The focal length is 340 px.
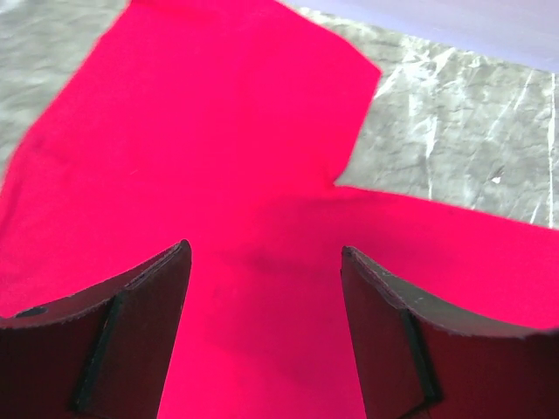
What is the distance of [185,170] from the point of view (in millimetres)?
237

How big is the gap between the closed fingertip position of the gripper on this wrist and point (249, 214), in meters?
0.093

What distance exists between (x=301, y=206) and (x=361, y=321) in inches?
5.37

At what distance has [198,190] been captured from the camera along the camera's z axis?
0.237 metres

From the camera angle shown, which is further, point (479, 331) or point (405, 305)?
point (405, 305)

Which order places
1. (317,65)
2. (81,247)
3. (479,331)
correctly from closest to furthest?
1. (479,331)
2. (81,247)
3. (317,65)

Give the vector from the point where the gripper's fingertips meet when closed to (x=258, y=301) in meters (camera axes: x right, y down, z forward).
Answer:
(-0.008, 0.045, 0.088)

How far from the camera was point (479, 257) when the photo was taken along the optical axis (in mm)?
254

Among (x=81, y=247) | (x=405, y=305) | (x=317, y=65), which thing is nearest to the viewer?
(x=405, y=305)

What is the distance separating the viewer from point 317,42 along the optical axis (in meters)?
0.250

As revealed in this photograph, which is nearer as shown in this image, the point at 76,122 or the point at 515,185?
the point at 76,122

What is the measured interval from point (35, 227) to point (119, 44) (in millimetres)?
137

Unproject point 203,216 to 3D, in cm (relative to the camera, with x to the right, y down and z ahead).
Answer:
(-5.1, 0.3, 23.7)

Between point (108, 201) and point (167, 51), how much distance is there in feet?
0.368

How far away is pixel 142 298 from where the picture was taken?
3.92 inches

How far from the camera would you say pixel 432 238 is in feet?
0.824

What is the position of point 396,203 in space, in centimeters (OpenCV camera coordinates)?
(8.7, -0.6, 25.0)

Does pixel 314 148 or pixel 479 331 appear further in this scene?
pixel 314 148

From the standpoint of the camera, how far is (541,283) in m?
0.258

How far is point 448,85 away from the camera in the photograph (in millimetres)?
258

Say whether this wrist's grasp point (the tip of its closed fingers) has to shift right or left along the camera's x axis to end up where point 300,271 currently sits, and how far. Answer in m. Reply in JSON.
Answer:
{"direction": "right", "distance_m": 0.022}

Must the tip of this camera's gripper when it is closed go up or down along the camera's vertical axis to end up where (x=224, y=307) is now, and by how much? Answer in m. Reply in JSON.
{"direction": "down", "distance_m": 0.049}

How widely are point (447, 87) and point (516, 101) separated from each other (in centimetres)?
5.7

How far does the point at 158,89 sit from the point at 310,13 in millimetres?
124

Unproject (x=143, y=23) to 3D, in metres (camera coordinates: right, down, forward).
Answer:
(-0.095, -0.133, 0.239)

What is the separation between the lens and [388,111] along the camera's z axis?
0.253 meters
